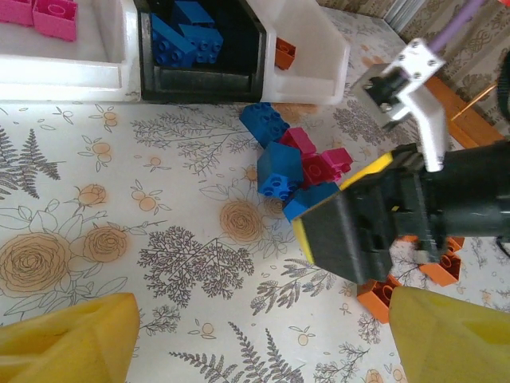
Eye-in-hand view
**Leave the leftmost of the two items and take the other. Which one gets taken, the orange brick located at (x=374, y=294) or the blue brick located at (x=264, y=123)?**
the orange brick

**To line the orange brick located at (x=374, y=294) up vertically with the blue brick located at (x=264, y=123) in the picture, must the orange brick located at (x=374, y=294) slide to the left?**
yes

